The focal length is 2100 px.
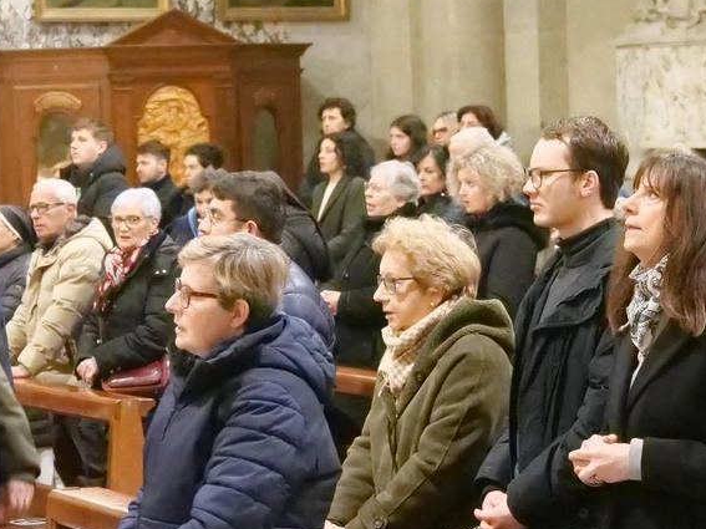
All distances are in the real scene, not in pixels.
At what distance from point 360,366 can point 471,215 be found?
173 cm

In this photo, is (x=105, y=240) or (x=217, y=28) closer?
(x=105, y=240)

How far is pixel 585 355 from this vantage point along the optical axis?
16.0ft

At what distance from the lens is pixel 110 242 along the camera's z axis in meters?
9.23

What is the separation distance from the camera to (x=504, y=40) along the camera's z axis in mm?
15888

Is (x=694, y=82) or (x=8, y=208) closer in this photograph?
(x=8, y=208)

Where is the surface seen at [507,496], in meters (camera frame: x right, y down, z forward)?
(0.36, 0.54, 4.90)

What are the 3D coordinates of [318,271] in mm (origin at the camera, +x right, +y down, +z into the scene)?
(-146, 31, 8833)

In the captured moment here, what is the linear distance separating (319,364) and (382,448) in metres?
0.96

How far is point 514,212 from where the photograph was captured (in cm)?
783

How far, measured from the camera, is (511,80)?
15788 millimetres

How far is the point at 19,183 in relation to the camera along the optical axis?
14.9 meters

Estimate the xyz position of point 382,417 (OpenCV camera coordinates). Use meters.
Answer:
(0.08, 0.41, 5.66)

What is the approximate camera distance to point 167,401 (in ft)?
15.3

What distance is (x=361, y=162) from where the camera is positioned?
10965mm

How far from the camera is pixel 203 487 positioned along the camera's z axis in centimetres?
443

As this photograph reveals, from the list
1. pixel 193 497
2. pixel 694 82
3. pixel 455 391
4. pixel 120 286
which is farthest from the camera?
pixel 694 82

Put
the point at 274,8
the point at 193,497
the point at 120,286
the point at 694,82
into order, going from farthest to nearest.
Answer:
the point at 274,8 > the point at 694,82 > the point at 120,286 > the point at 193,497

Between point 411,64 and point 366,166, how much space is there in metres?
5.12

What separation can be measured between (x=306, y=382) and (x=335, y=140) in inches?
249

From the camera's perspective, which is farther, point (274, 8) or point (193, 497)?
point (274, 8)

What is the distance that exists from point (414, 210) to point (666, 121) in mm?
5285

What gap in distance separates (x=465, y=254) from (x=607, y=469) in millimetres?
1336
